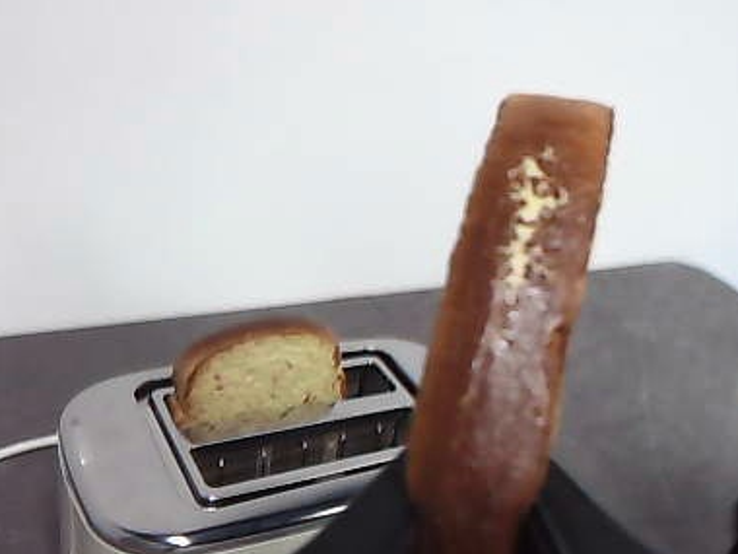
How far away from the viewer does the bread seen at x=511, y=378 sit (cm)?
9.9
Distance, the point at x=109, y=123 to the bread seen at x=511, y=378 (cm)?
81.9
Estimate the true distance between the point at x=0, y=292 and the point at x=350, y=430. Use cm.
50.0
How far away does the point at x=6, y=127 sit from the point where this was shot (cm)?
82.5
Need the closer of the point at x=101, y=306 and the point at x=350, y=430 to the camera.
point at x=350, y=430
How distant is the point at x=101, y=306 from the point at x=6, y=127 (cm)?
20.6
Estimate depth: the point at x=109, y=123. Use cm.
86.2
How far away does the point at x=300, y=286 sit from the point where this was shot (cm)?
104.4
